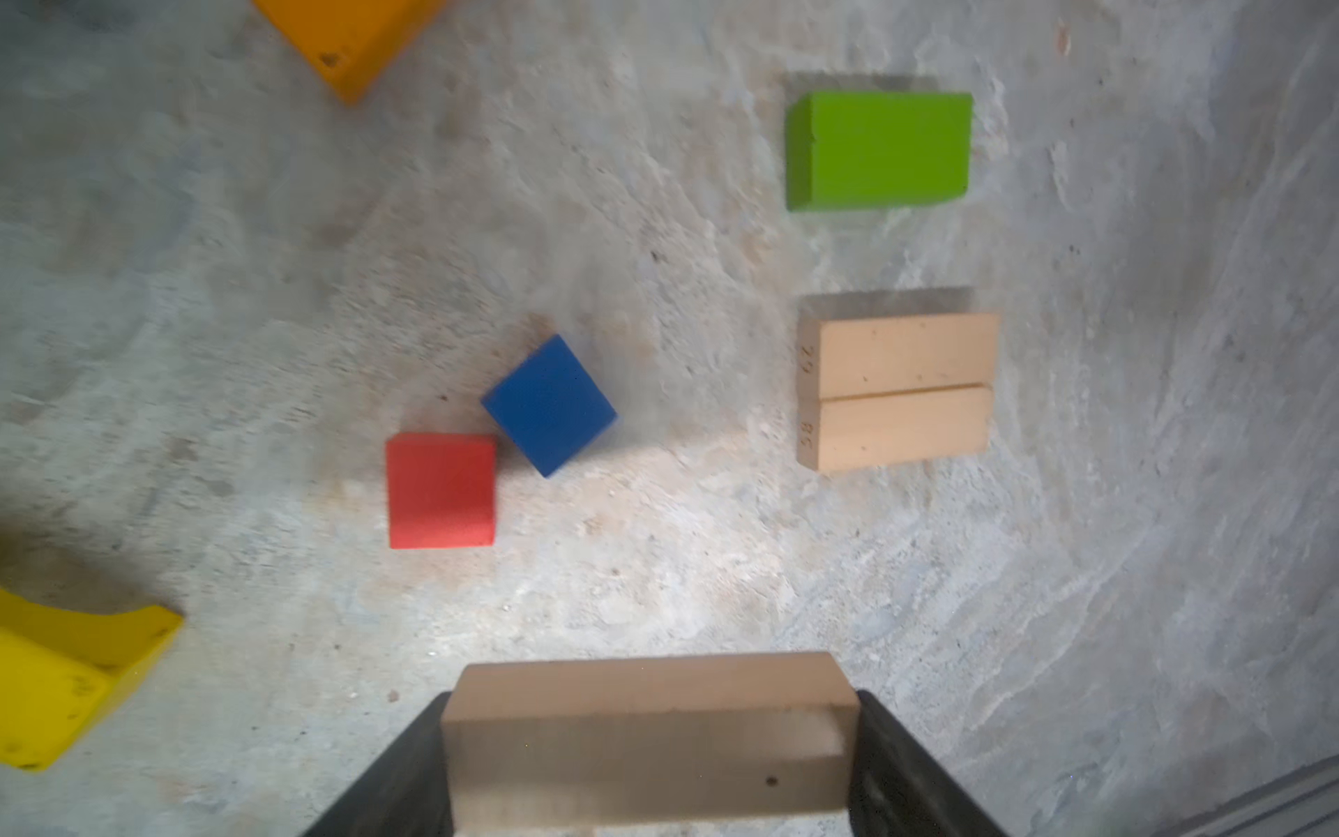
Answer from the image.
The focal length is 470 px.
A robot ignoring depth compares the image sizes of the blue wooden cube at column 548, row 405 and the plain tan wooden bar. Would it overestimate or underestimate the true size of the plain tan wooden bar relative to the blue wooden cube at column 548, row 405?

overestimate

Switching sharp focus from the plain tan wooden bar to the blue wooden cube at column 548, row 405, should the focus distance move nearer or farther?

farther

